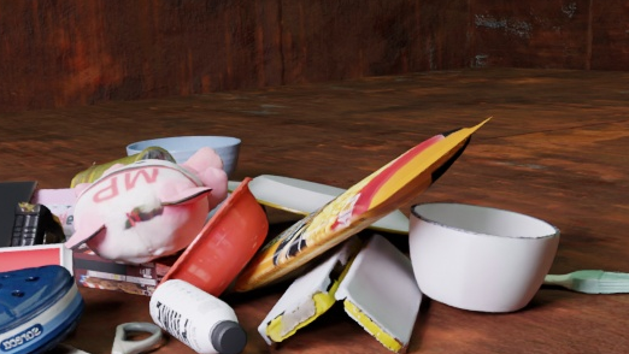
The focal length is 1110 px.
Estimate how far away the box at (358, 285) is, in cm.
87.4
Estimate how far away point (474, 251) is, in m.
0.847
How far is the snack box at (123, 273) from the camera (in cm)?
103.3
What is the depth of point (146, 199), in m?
0.962
